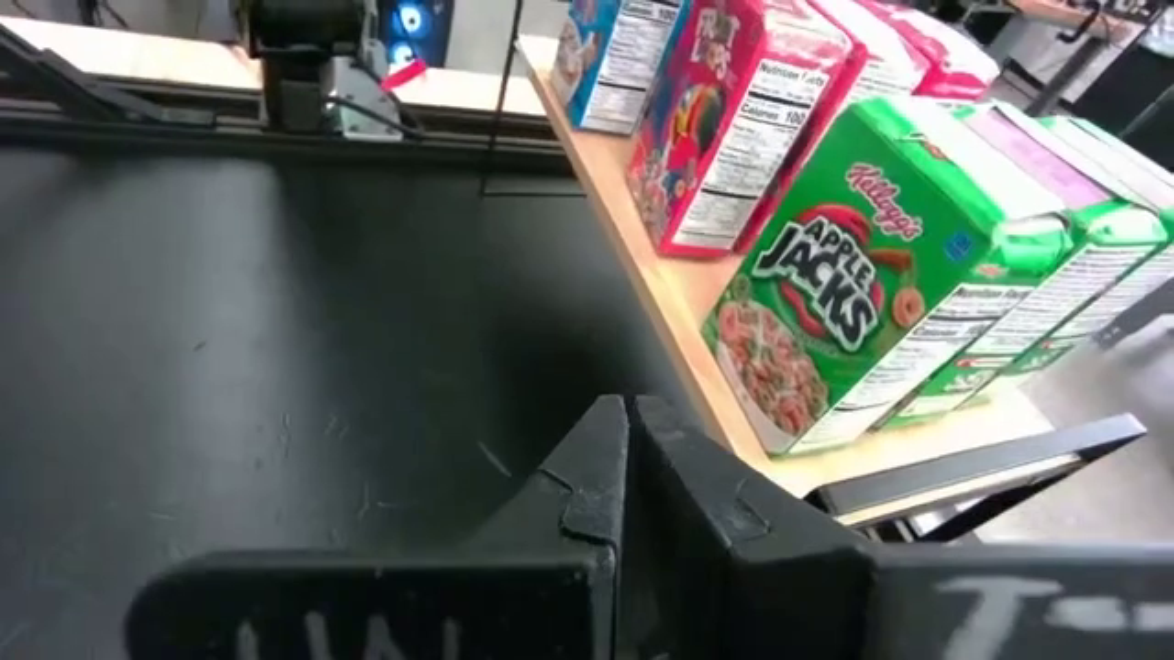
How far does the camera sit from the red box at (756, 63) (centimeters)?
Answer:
24.5 cm
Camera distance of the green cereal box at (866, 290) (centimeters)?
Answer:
19.7 cm
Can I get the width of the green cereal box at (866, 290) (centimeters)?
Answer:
8.0 cm
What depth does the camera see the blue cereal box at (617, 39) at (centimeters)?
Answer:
33.4 cm
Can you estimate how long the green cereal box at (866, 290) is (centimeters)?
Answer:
12.8 cm
